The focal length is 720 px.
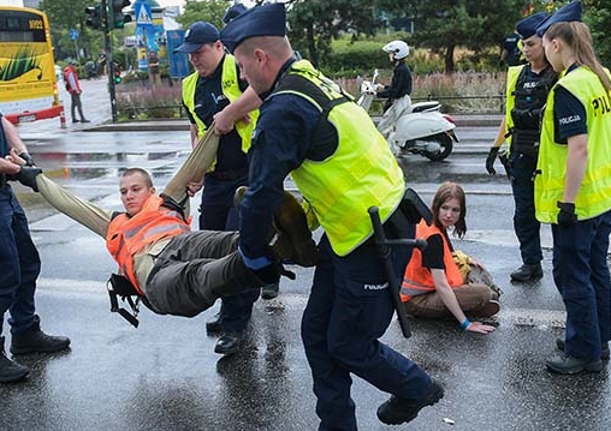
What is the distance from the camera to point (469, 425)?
3.62 metres

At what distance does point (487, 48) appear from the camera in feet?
86.2

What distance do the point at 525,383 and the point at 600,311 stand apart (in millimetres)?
615

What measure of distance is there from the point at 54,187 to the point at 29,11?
16.0 metres

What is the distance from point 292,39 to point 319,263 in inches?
1041

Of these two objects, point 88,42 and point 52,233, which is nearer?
point 52,233

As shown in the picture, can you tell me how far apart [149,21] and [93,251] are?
15404 millimetres

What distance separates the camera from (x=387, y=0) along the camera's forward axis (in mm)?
26311

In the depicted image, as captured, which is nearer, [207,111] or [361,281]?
[361,281]

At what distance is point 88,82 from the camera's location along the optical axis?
53415 millimetres

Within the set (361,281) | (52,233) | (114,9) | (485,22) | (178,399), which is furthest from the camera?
(485,22)

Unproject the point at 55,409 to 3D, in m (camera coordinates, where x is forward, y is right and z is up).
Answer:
(4.07, -1.39, -1.09)

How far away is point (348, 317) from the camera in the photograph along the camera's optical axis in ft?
10.3

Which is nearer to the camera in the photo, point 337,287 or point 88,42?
point 337,287

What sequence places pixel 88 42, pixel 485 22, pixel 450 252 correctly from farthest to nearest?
pixel 88 42, pixel 485 22, pixel 450 252

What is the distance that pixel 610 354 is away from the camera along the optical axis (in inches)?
169

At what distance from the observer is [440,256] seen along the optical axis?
4693mm

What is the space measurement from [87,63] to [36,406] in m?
65.5

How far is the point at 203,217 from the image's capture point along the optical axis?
5054 millimetres

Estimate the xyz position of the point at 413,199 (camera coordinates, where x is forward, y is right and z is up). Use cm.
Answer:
(315, 47, 7)

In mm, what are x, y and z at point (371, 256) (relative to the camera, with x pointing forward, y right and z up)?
(3095, 281, -175)

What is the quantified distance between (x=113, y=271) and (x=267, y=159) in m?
4.19

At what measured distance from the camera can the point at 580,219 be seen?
3.85m
